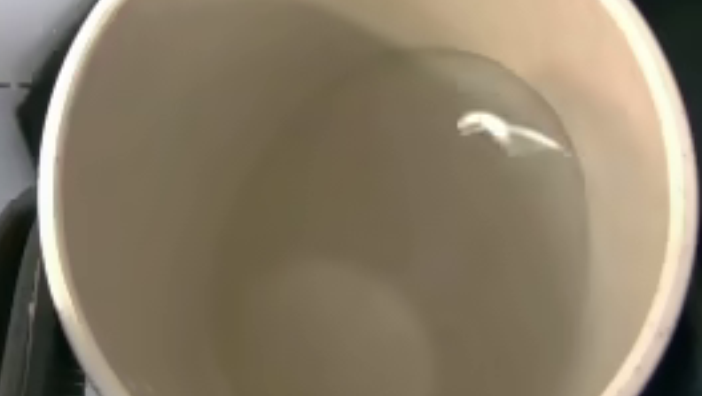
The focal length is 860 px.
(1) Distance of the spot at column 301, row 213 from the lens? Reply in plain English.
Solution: I'd estimate 141mm.
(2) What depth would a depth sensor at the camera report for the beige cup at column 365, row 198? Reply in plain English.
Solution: The depth is 139mm.
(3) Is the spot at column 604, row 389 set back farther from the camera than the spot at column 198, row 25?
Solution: No.
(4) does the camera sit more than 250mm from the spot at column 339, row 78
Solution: No.
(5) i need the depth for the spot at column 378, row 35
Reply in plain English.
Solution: Somewhere near 126mm.
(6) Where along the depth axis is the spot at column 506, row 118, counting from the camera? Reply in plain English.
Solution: Looks like 127mm.
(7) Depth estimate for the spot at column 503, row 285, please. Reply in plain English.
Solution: I'd say 130mm.
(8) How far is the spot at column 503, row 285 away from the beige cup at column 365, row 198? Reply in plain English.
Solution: My estimate is 26mm.
